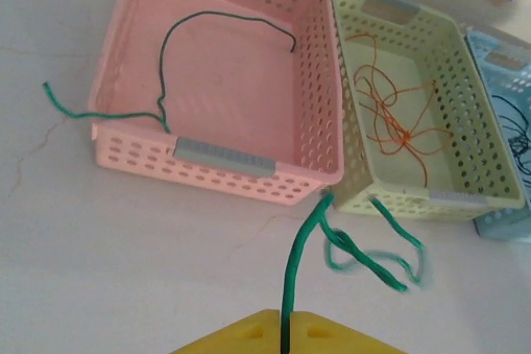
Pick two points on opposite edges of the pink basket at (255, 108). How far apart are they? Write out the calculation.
True size ≈ 21.4 cm
Opposite edges: (106, 35), (340, 83)
Size in pixels = √((340 − 106)² + (83 − 35)²) = 239 px
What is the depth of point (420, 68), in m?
0.612
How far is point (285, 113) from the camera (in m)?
0.465
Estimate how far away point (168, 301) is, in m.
0.328
